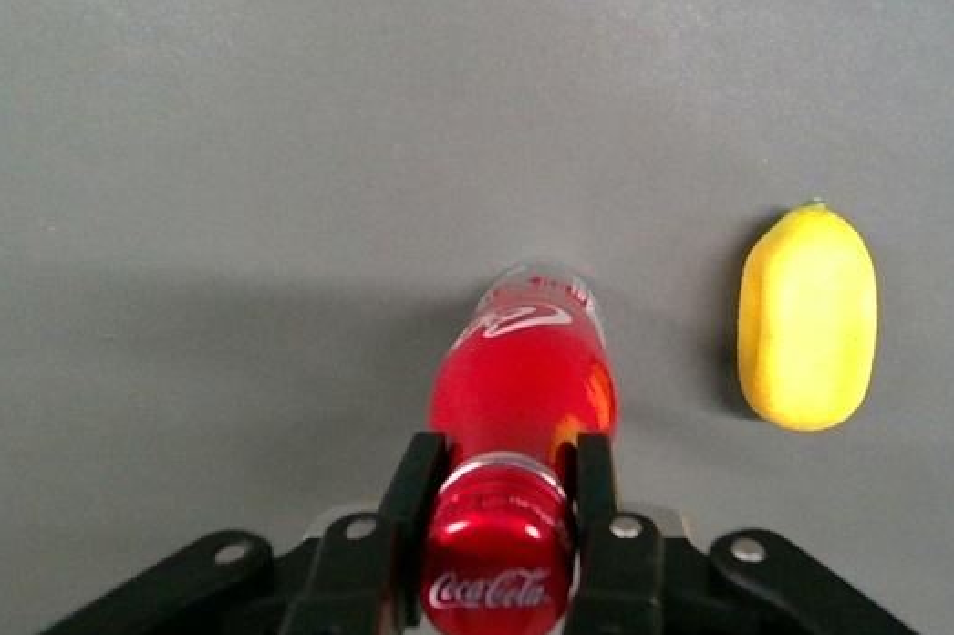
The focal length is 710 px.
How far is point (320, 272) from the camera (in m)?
0.29
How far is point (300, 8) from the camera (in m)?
0.28
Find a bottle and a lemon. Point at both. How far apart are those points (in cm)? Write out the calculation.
Bottle: at (522, 385), depth ≈ 16.0 cm
Lemon: at (810, 278), depth ≈ 25.5 cm
Difference in the image plane ≈ 10.3 cm
Depth difference = 25.5 − 16.0 = 9.5 cm
Total distance = √(difference in the image plane² + depth difference²) = √(10.3² + 9.5²) = 14.0 cm
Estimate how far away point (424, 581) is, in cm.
11.9
